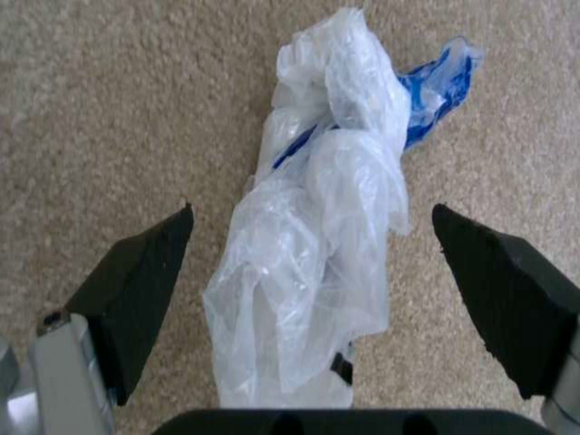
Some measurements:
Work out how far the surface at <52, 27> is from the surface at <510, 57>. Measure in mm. 298 millimeters
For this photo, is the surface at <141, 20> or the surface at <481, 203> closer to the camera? The surface at <141, 20>
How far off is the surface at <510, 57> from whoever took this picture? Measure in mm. 233 millimeters
